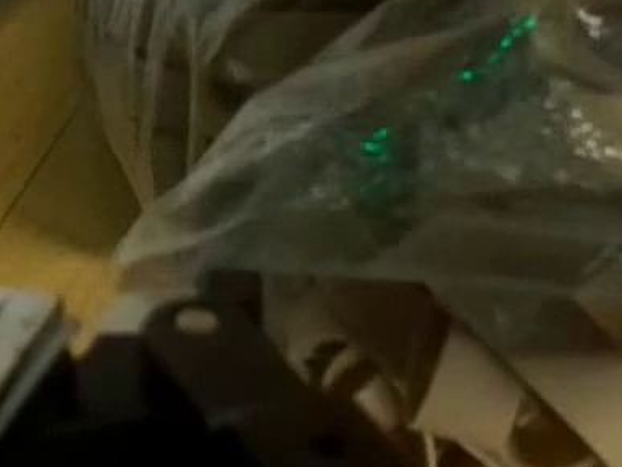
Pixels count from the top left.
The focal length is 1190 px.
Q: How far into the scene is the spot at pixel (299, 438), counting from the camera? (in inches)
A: Roughly 3.8 inches
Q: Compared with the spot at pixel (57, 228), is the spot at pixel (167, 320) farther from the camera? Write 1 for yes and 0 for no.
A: 0
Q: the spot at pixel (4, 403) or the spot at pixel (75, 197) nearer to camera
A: The spot at pixel (4, 403)
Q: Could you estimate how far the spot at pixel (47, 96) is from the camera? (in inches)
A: Roughly 13.8 inches
